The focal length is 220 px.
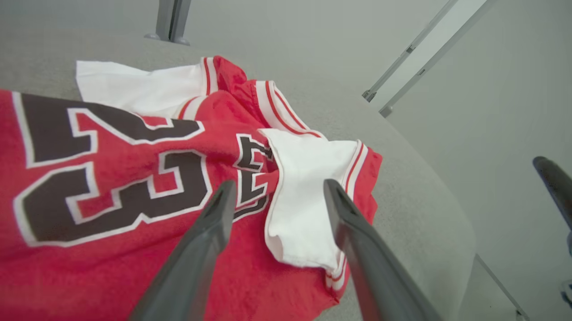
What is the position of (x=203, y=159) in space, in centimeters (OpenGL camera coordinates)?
(-4.4, -0.3, -12.1)

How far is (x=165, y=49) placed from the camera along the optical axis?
0.866ft

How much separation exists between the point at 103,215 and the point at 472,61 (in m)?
1.175

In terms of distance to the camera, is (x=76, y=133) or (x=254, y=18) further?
(x=254, y=18)

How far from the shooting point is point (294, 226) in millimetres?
140

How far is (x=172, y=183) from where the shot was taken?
0.114m

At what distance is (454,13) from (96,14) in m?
1.168

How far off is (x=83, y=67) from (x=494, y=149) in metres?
1.183

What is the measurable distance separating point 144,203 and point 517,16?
1.197 m

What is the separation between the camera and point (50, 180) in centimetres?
8.6

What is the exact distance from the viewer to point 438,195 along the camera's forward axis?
0.427 metres

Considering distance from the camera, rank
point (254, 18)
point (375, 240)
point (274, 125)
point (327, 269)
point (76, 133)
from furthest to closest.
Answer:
1. point (254, 18)
2. point (274, 125)
3. point (327, 269)
4. point (76, 133)
5. point (375, 240)

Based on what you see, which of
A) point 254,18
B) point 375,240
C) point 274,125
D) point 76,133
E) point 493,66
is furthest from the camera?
point 493,66

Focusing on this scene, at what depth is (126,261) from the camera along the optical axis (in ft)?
0.346

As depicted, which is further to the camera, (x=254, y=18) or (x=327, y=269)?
(x=254, y=18)

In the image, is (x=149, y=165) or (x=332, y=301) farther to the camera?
(x=332, y=301)

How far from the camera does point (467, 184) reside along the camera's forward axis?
909 millimetres

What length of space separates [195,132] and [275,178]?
0.182ft

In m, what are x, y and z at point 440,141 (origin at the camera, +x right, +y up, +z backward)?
(0.686, 0.059, -0.950)

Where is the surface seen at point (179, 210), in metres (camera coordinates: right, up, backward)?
(-0.055, -0.030, -0.117)

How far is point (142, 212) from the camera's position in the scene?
0.108 meters

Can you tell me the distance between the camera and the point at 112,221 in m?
0.100
